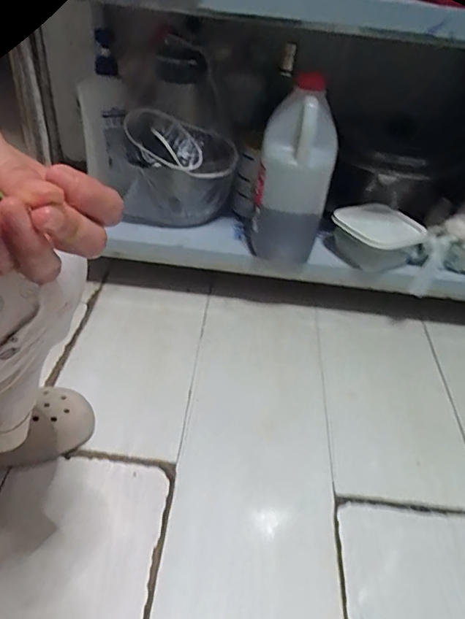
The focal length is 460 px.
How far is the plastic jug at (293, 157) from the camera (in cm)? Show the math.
Opposite edges: (314, 73), (276, 263)
Actual size ≈ 28.8 cm
Size in the image = √((314 − 276)² + (263 − 73)²) = 194 px
Depth = focal length × actual size / size in the image = 460 × 28.8 / 194 = 68.3 cm
